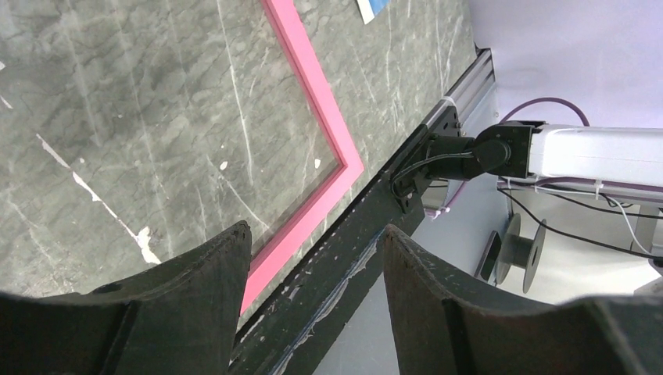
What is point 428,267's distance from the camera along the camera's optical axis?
9.3cm

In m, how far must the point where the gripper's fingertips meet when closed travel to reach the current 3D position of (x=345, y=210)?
0.258

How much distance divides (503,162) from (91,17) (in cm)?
41.1

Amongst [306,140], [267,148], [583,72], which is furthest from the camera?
[583,72]

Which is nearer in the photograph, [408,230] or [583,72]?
[408,230]

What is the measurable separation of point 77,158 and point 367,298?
14.01 inches

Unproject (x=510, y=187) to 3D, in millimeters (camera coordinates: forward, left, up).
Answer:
(768, -412, 4)

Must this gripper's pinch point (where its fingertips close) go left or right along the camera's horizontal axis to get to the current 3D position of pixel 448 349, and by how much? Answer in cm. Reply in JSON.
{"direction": "right", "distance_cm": 2.9}

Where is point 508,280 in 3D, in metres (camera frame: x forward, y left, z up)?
(0.923, -0.490, -0.251)

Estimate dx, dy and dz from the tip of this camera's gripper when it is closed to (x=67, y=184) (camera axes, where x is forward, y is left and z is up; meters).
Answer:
(0.056, 0.156, 0.020)

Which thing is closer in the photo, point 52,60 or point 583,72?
point 52,60

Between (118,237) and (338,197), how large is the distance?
0.200 m

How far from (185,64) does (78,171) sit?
0.103 metres

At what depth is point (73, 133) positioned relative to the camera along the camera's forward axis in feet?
0.670

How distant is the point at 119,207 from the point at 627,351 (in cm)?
26.0

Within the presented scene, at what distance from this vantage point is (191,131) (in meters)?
0.256

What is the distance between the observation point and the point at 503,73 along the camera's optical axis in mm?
656

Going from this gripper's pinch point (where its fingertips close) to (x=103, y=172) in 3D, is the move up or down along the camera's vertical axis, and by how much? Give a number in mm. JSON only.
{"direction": "up", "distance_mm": 29}

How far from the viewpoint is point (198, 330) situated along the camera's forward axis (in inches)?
3.51

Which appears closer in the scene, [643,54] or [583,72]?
[643,54]

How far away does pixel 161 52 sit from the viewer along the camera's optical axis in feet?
0.765

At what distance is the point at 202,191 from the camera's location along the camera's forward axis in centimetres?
26.8

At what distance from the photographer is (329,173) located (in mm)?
370

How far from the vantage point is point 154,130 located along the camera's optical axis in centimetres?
23.7

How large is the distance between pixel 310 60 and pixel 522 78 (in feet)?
1.698

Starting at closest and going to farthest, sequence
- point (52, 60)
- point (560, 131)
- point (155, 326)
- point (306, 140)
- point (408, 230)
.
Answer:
point (155, 326), point (52, 60), point (306, 140), point (560, 131), point (408, 230)

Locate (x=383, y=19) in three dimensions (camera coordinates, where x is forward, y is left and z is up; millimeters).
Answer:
(403, -64, 204)
